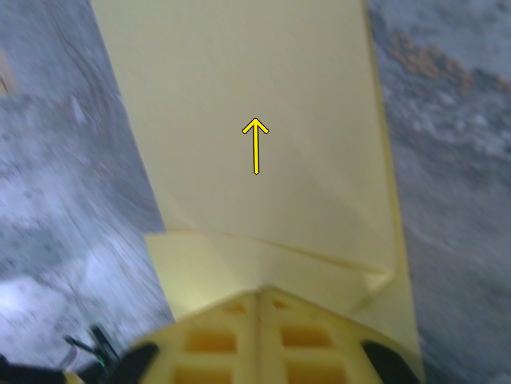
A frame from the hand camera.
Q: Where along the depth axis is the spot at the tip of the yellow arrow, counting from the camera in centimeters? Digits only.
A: 7.4
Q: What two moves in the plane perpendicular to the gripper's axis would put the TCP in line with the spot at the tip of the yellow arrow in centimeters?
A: left: 0.1, then up: 5.2
